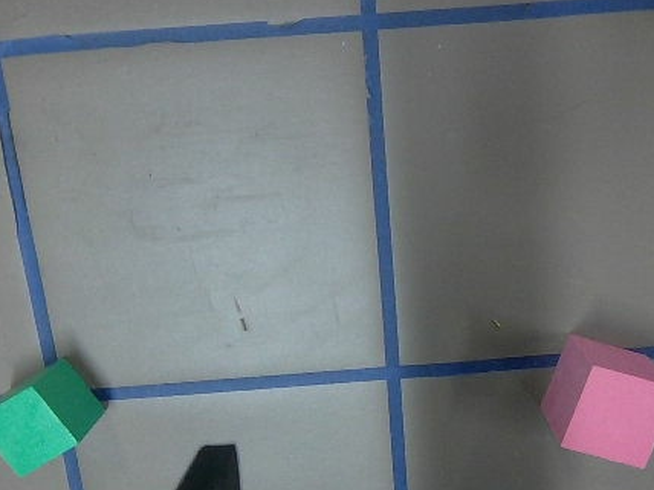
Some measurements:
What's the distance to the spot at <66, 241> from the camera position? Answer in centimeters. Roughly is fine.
That's 50 cm.
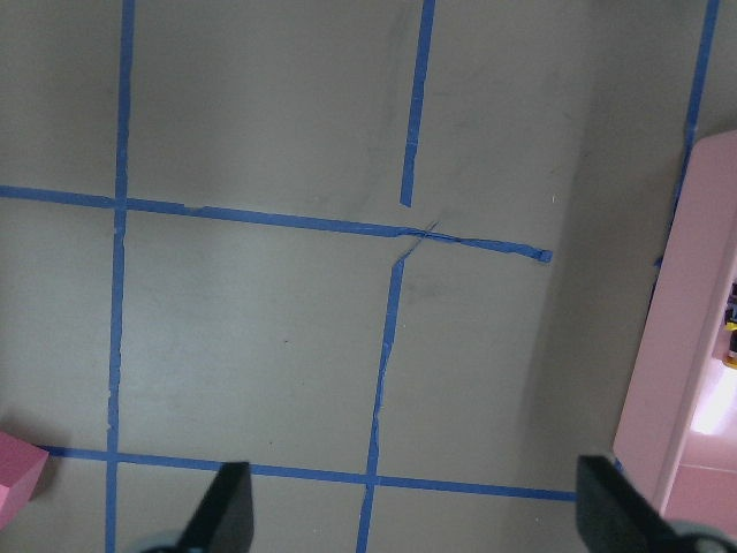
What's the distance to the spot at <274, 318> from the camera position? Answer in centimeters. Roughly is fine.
That's 48 cm.
